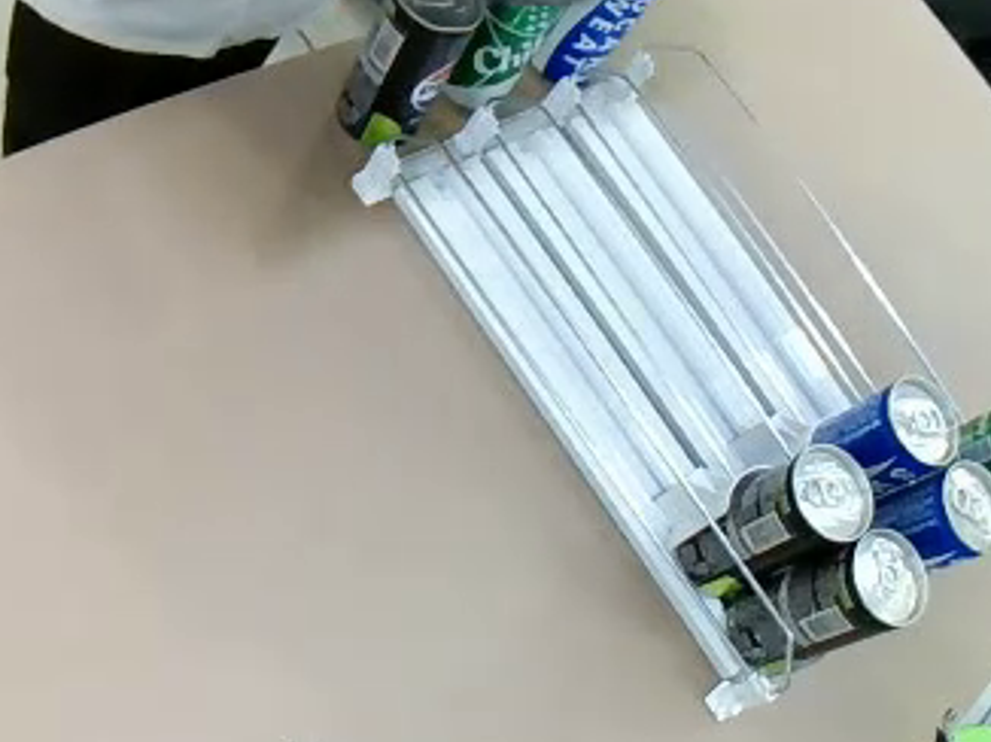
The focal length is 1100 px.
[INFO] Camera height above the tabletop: 51.6 cm
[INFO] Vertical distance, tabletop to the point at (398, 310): 0.0 cm
